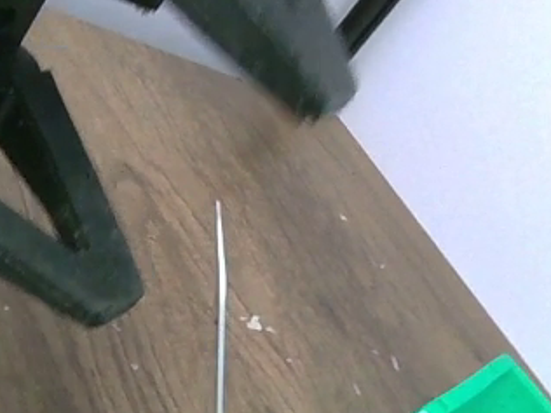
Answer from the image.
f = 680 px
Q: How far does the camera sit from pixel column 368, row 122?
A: Depth: 0.877 m.
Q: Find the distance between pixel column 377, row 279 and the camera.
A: Maybe 0.620 m.
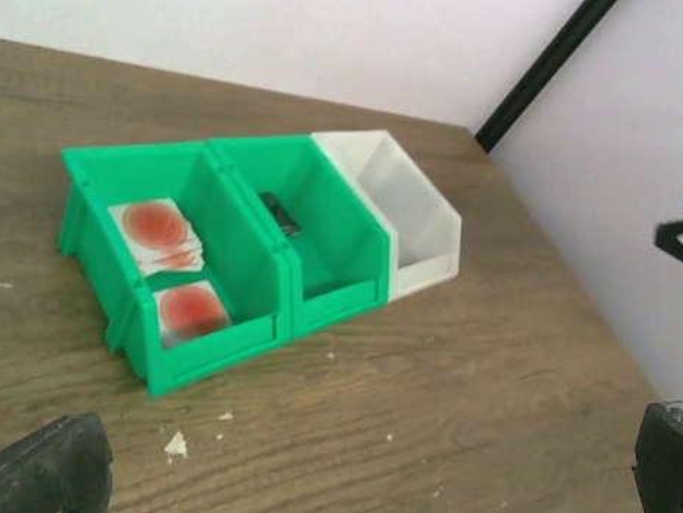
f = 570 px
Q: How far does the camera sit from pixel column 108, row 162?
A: Depth: 0.435 m.
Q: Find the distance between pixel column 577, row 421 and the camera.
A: Maybe 0.608 m.
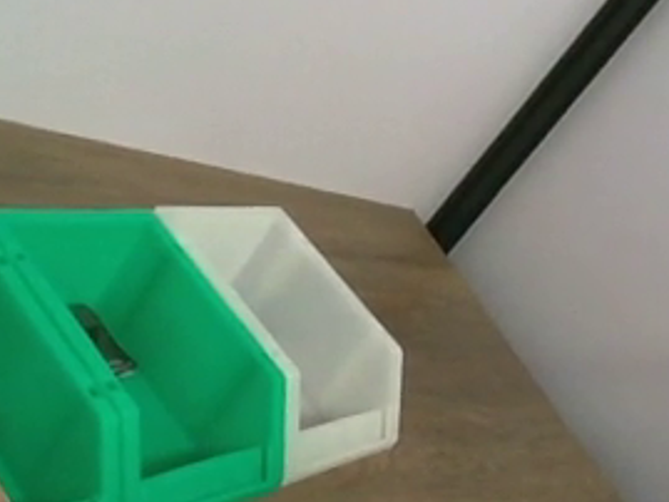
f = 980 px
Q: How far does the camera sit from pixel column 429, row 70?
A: Depth: 0.915 m.
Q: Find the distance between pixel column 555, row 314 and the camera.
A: Maybe 0.972 m.
